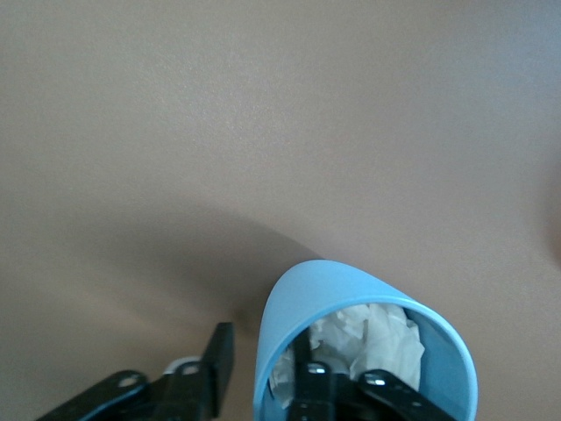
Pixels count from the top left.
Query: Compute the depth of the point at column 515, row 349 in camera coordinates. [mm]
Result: I'd estimate 242 mm.
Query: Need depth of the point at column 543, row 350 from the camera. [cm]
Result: Depth: 24.4 cm.
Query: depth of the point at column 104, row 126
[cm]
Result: Estimated at 19.9 cm.
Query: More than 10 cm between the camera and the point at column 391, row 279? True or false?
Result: true
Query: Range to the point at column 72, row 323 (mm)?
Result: That's 209 mm.
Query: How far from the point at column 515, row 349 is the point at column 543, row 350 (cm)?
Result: Somewhere around 2.2 cm.
